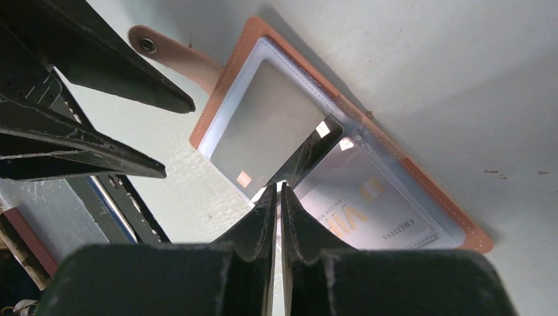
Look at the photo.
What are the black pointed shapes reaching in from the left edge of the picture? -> They look like parts of your own gripper.
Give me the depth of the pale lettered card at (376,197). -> 14 cm.
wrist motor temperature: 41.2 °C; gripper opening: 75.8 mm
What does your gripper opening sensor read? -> 75.8 mm
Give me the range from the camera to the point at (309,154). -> 15 cm.
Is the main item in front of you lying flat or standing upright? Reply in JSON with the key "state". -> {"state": "lying flat"}
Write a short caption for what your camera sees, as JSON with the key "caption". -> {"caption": "A brown-edged holder with clear windows lying on a pale surface beneath black gripper fingers"}
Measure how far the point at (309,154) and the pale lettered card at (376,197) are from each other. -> 4 cm.
